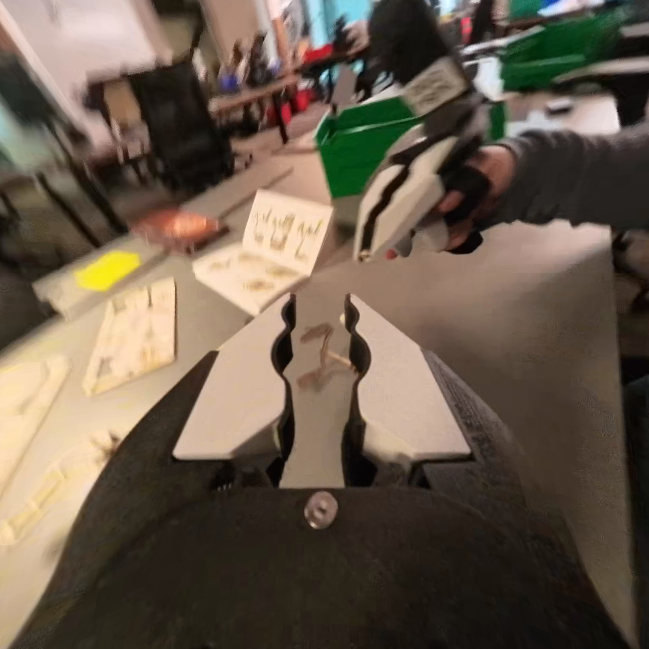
What is the depth value of the grey table located at x=474, y=351? I'd say 23.2 cm.
How far is it from the green bin located at x=358, y=154 over to the point at x=366, y=165? It's about 2.2 cm.
Out of the green bin located at x=358, y=154 and the open booklet located at x=281, y=245, which one is the farther away? The green bin is the more distant one.
